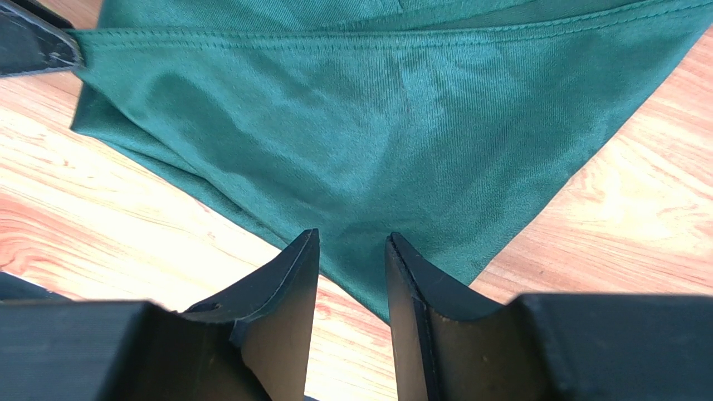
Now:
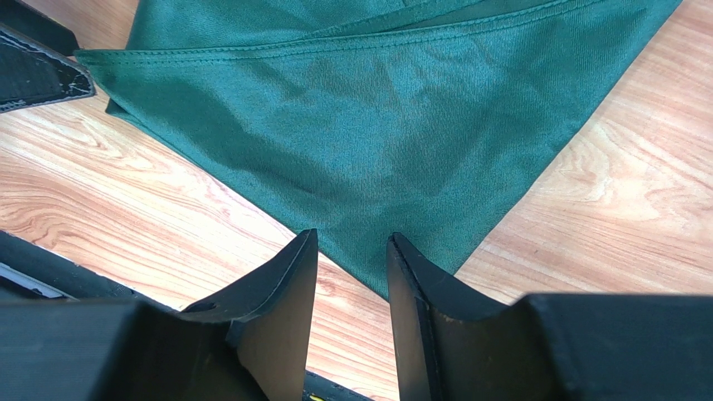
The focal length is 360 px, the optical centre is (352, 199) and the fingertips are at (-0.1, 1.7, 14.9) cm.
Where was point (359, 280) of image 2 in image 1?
[356, 299]
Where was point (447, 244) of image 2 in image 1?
[451, 268]
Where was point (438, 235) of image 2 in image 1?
[441, 258]
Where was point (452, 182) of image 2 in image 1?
[461, 202]
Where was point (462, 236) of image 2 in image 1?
[467, 260]
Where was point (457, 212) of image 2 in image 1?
[464, 234]
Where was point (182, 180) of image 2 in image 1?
[161, 202]
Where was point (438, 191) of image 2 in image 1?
[446, 210]
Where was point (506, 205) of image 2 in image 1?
[515, 228]
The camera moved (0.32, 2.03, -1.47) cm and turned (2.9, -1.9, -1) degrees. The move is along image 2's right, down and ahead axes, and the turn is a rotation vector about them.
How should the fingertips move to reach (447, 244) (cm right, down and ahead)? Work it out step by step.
Match in image 1: (451, 268)
Lens distortion: small
Without the rotation = (451, 268) rotated by (-2.9, 1.9, 1) degrees = (464, 290)
Disparity in y = 290 - 244 = 46 px
Pixels from centre = 290 - 199 = 91 px
Depth = (focal length × move down - pixels from centre × move ahead) / disparity = (360 × 2.03 - 91 × (-1.47)) / 46 = (730.8 - (-133.77)) / 46 = 864.57 / 46 = 18.8 cm
Right of the camera = (x - centre x) × depth / focal length = (447 - 352) × 18.8 / 360 = 5.0 cm
Down from the camera = (y - centre y) × depth / focal length = (244 - 199) × 18.8 / 360 = 2.4 cm
From the fingertips = (right, down, depth) - fingertips = (5.0, 2.4, 18.8) - (-0.1, 1.7, 14.9) = (5.1, 0.7, 3.9) cm
Between the fingers? no
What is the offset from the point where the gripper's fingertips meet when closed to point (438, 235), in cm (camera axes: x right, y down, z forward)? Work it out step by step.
Match in image 1: (441, 258)
Lens distortion: small
Without the rotation = (441, 258) rotated by (-2.9, 1.9, 1) degrees = (453, 279)
Disparity in y = 279 - 235 = 44 px
Pixels from centre = 279 - 199 = 80 px
Depth = (focal length × move down - pixels from centre × move ahead) / disparity = (360 × 2.03 - 80 × (-1.47)) / 44 = (730.8 - (-117.6)) / 44 = 848.4 / 44 = 19.3 cm
Right of the camera = (x - centre x) × depth / focal length = (438 - 352) × 19.3 / 360 = 4.6 cm
Down from the camera = (y - centre y) × depth / focal length = (235 - 199) × 19.3 / 360 = 1.9 cm
From the fingertips = (right, down, depth) - fingertips = (4.6, 1.9, 19.3) - (-0.1, 1.7, 14.9) = (4.7, 0.2, 4.4) cm
Between the fingers? no
